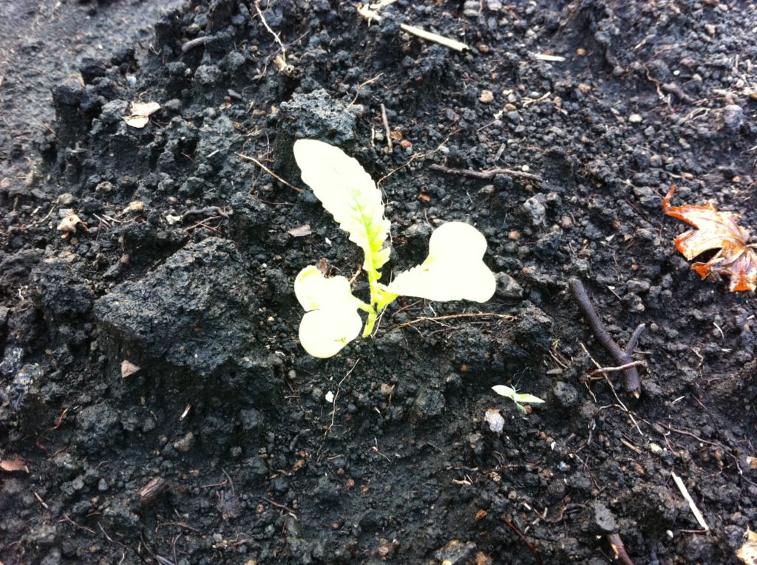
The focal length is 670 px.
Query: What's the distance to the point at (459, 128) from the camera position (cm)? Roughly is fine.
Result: 20cm
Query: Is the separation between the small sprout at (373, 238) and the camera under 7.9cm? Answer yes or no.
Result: No
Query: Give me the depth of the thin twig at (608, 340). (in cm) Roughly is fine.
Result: 17cm
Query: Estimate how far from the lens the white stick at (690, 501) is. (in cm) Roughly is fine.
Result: 15cm
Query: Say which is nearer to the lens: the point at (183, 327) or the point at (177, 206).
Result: The point at (183, 327)
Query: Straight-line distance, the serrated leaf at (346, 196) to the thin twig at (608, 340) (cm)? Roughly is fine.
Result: 8cm
